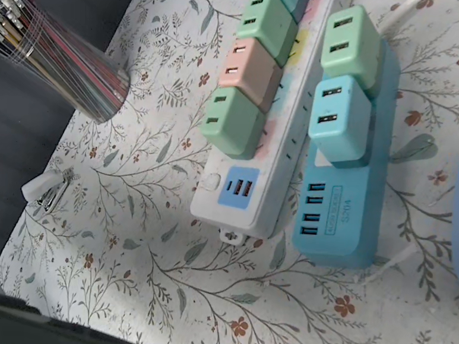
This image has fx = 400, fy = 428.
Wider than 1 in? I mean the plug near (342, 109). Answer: yes
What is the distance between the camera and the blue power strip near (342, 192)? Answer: 10.8 in
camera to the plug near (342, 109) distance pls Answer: 9.6 in
